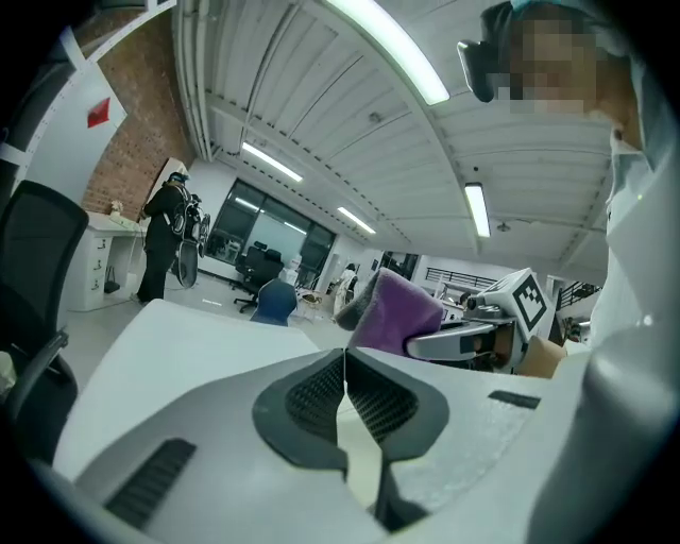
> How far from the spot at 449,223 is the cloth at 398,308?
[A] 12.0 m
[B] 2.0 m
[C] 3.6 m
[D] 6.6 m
C
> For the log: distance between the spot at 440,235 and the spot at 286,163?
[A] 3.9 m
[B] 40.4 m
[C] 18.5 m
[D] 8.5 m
A
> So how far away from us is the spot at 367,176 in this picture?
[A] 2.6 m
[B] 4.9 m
A
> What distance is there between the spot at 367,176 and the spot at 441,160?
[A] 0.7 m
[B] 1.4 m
B
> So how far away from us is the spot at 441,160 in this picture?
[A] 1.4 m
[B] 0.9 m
A
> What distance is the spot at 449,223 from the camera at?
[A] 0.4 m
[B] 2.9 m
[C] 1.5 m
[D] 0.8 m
B
